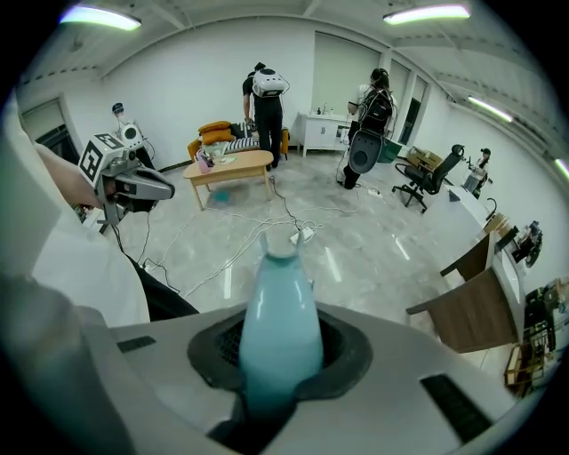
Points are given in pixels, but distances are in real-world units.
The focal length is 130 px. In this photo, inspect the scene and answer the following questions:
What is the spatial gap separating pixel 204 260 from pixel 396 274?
5.550 ft

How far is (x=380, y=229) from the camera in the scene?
127.7cm

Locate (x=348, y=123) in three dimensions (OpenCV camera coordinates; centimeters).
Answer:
(126.5, -210.5, 201.2)

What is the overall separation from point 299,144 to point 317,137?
50.9cm

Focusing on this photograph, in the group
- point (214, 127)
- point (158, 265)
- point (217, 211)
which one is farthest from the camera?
point (214, 127)

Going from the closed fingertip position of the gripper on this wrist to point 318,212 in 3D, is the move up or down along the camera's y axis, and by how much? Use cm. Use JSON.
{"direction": "up", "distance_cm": 26.9}

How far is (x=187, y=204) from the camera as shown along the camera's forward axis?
61.78 inches

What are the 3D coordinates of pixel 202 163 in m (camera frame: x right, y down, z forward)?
(-0.758, -0.654, 1.092)

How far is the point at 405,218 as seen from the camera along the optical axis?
140.9cm

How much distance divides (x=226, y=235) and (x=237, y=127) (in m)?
2.23

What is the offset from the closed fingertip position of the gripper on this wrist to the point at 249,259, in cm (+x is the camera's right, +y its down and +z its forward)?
(-26.3, 17.3, 97.8)

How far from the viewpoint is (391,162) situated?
2688 mm

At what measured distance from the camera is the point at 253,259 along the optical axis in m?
1.08

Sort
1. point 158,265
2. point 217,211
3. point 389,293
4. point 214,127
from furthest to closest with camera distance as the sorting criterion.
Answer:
point 214,127, point 217,211, point 158,265, point 389,293

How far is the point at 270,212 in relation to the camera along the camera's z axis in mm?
1427

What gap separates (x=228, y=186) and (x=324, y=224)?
55.16 inches

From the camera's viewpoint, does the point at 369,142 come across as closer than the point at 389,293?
No

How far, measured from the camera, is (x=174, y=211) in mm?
1509

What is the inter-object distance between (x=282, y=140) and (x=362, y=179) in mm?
1485

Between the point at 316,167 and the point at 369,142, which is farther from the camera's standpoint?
the point at 316,167

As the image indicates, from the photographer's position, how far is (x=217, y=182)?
187.1 centimetres

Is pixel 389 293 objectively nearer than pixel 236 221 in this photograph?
Yes

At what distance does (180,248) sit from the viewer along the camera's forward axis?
3.775 ft

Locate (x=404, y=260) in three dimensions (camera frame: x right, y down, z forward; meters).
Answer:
(1.185, 0.274, 1.033)

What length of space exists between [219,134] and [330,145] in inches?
82.74

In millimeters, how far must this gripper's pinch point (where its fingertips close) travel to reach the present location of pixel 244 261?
1030

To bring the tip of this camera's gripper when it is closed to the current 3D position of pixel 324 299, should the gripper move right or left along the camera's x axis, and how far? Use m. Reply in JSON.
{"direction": "right", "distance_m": 0.311}
